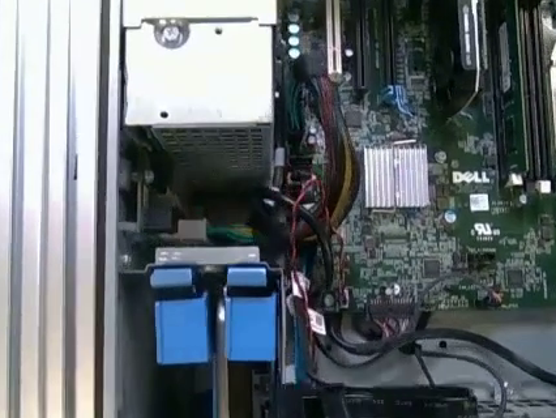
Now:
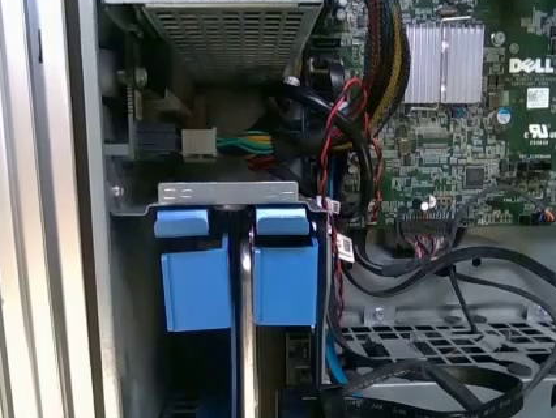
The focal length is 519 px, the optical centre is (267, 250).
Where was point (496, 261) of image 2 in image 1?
[459, 343]
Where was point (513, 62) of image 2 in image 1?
[455, 174]
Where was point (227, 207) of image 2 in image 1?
[208, 268]
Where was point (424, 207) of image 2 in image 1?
[389, 292]
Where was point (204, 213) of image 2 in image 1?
[189, 270]
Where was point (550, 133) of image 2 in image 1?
[493, 231]
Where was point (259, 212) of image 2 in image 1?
[230, 269]
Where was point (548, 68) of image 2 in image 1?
[485, 179]
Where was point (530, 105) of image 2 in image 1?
[473, 208]
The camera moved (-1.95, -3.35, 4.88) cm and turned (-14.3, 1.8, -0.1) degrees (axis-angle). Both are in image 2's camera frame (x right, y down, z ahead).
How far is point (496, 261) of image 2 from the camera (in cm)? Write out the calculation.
Same point in image 1: (459, 343)
Lens distortion: small
With the camera's turn undone = (459, 343) rotated by (14.3, -1.8, 0.1) degrees = (438, 212)
Shift in x = 438 - 496 = -58 px
Pixels from centre = 438 - 267 = 171 px
Depth = (focal length × move right - pixels from centre × move ahead) / shift = (519 × (-1.95) - 171 × 4.88) / (-58) = (-1012.05 - 834.48) / (-58) = -1846.53 / (-58) = 31.8 cm
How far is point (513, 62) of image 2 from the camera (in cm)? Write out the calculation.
Same point in image 1: (455, 174)
Lens distortion: small
With the camera's turn undone = (455, 174) rotated by (14.3, -1.8, 0.1) degrees = (450, 36)
Shift in x = 450 - 513 = -63 px
Pixels from centre = 450 - 267 = 183 px
Depth = (focal length × move right - pixels from centre × move ahead) / shift = (519 × (-1.95) - 183 × 4.88) / (-63) = (-1012.05 - 893.04) / (-63) = -1905.09 / (-63) = 30.2 cm
